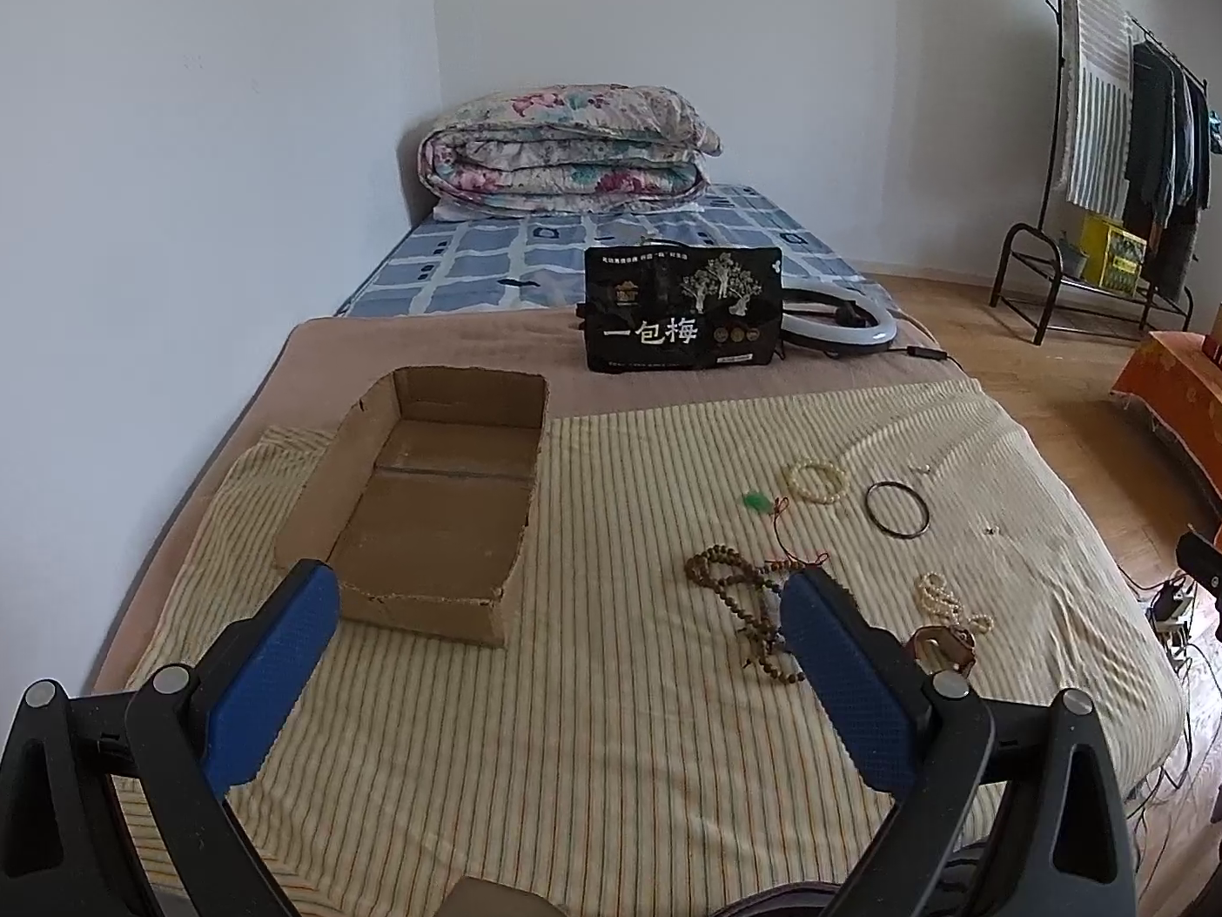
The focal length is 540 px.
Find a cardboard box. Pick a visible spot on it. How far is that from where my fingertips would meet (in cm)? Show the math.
Where the fingertips would meet: pixel (553, 555), depth ≈ 13.1 cm
Cardboard box: pixel (414, 504), depth ≈ 44.9 cm
Ahead = object depth − fingertip depth = 44.9 − 13.1 = 31.8 cm
Right of the fingertips ≈ -12.0 cm
Down from the fingertips ≈ 4.2 cm
Distance = √(ahead² + right² + down²) = √(31.8² + (-12.0)² + 4.2²) = 34.2 cm
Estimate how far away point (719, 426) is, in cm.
53.1
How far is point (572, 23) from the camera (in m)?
1.36
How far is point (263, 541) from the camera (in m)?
0.41
